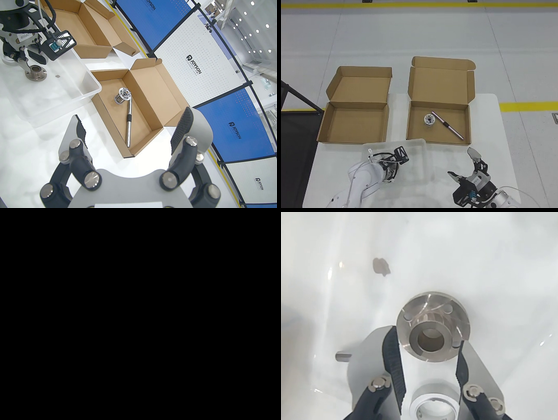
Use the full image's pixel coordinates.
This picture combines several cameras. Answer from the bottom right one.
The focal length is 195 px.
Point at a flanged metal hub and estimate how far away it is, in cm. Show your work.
Location: (431, 326)
Endpoints: (413, 355), (453, 297)
Size in pixels = sqrt((453 - 413)^2 + (355 - 297)^2) = 70 px
Real size: about 5.2 cm
Distance = focal length * real size / size in pixels = 195 * 5.2 / 70 = 14.5 cm
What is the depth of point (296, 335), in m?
0.162
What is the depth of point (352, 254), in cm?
13.9
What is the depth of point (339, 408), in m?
0.204
